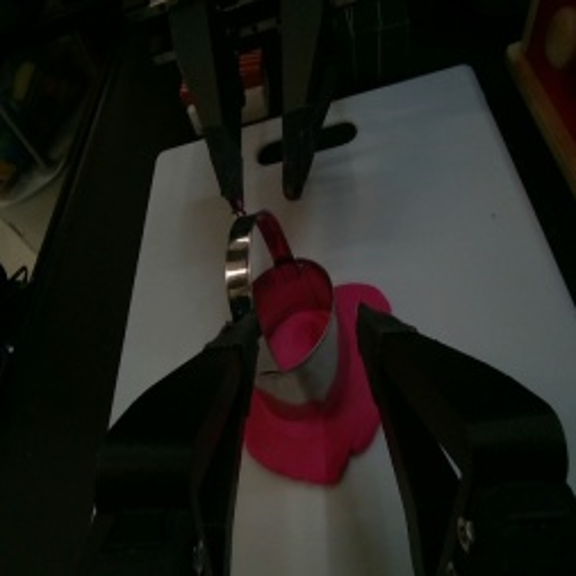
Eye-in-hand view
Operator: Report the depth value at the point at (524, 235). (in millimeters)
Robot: 210mm
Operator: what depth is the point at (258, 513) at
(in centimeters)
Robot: 18cm
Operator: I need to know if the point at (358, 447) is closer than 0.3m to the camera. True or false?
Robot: True
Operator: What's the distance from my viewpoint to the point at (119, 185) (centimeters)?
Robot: 33cm
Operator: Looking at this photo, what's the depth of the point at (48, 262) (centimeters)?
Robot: 31cm
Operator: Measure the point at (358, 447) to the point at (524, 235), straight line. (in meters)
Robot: 0.14m
